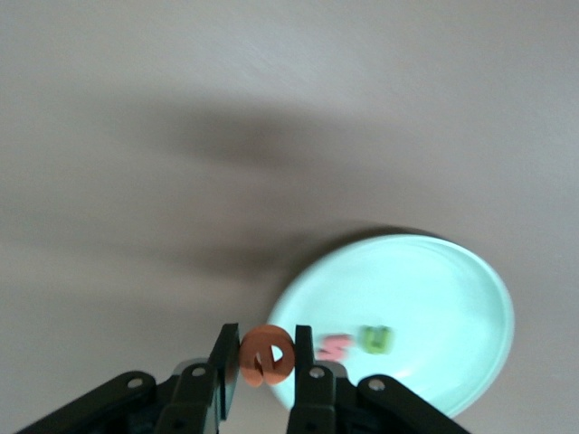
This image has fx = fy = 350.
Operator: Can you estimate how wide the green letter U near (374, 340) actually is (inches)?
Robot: 1.0 inches.
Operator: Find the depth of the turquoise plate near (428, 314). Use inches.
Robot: 11.6 inches.
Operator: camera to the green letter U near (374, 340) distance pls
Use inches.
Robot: 11.7 inches.
